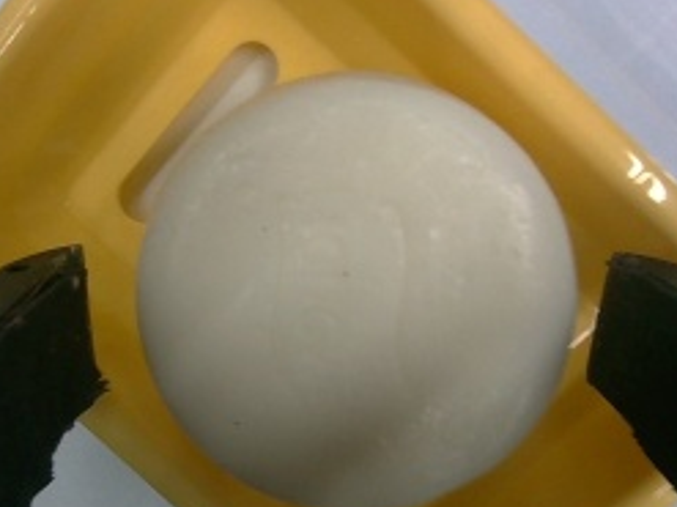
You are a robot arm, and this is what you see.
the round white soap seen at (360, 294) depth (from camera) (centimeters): 8.1
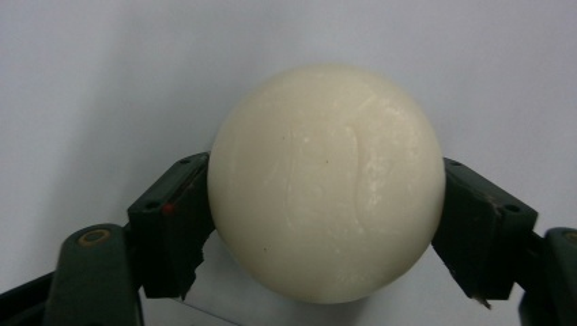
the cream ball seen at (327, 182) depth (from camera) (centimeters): 6.8
